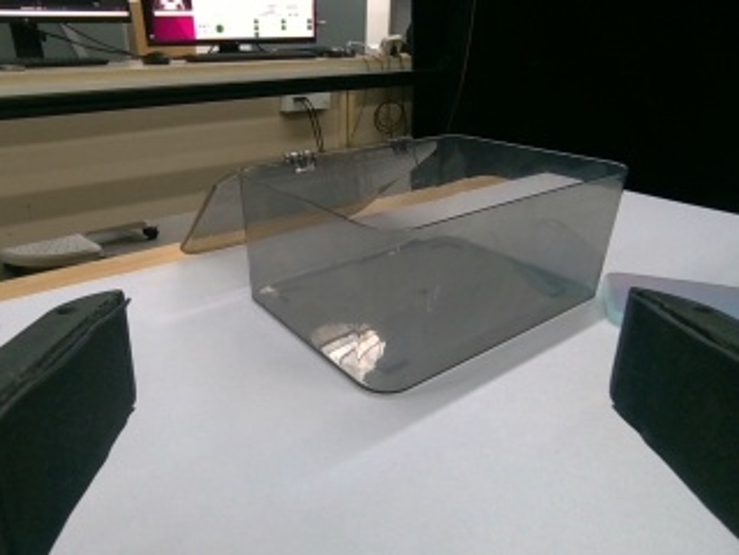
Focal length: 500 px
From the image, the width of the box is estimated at 25.3 cm.
